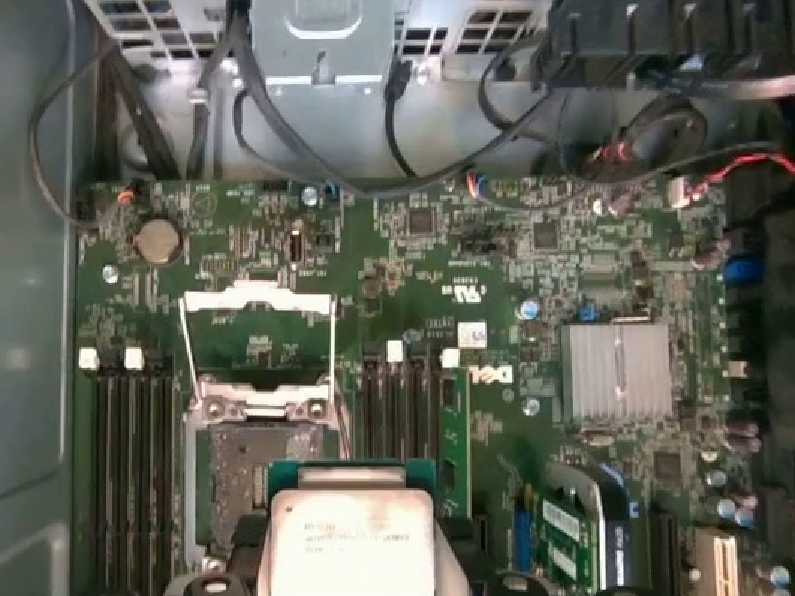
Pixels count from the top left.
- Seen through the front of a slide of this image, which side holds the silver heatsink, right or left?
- right
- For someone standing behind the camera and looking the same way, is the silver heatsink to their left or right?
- right
